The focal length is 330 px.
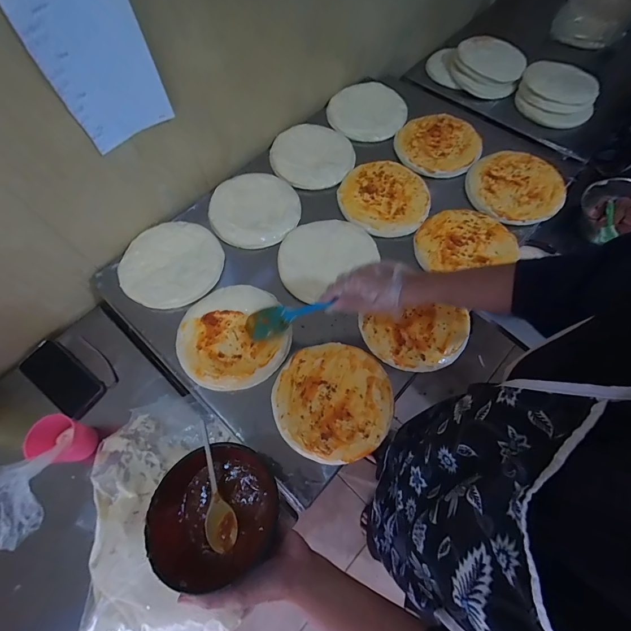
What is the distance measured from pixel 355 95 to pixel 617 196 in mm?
835

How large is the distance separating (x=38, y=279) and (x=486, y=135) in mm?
1059

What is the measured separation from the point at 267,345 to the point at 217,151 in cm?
47.2

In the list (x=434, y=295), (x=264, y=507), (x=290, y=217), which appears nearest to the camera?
(x=264, y=507)

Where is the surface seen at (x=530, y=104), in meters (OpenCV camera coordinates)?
(0.625, -0.613, 0.973)

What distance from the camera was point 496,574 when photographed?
0.232 meters

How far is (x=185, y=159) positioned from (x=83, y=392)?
1.680 feet

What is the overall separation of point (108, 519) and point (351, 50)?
147.0 centimetres

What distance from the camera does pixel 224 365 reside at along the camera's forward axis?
57.5 centimetres

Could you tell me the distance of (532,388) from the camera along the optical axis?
275 millimetres

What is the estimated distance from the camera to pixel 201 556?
0.380 metres

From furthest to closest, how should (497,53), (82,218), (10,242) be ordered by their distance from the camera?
(497,53) → (82,218) → (10,242)

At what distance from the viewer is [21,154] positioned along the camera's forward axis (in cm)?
48.2

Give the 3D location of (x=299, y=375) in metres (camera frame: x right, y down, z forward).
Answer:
(-0.028, 0.103, 0.571)

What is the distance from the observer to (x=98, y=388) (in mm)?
661

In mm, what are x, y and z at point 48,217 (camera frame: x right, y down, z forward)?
(-448, -165, 559)

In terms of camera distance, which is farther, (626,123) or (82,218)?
(626,123)

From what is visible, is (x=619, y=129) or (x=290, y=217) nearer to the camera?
(x=290, y=217)

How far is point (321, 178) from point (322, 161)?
0.047 m

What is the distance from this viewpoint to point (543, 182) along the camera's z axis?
737mm

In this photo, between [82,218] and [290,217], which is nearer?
[82,218]

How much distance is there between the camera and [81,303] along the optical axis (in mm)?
717

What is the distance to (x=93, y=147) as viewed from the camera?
0.544 m
